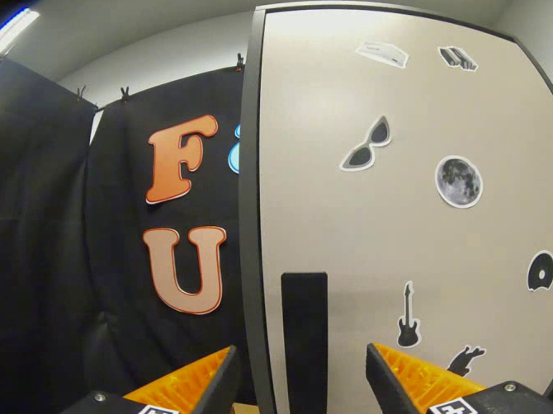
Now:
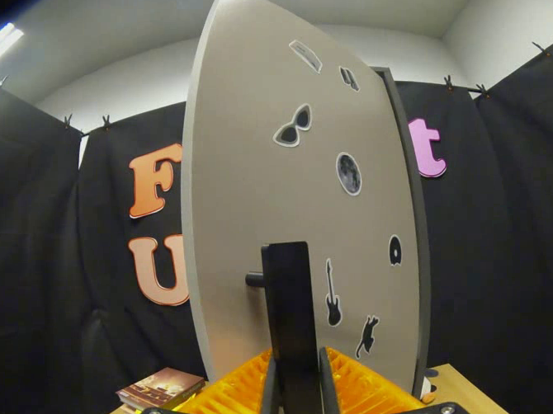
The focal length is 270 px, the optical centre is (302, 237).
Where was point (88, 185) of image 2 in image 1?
[99, 165]
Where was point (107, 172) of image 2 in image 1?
[123, 150]
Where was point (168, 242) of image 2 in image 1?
[194, 235]
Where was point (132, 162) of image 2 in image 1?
[152, 137]
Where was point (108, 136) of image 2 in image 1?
[126, 110]
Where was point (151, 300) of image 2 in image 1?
[169, 306]
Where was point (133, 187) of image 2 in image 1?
[152, 166]
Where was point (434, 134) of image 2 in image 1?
hidden
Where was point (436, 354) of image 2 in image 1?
hidden
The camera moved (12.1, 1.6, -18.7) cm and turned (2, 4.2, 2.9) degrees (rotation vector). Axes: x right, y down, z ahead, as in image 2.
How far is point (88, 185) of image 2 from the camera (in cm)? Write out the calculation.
Same point in image 1: (99, 165)
Lens distortion: too large to triangulate
Depth by eye ≈ 91.4 cm
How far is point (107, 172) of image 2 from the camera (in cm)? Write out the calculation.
Same point in image 1: (123, 150)
Lens distortion: too large to triangulate
Depth by eye ≈ 95.0 cm
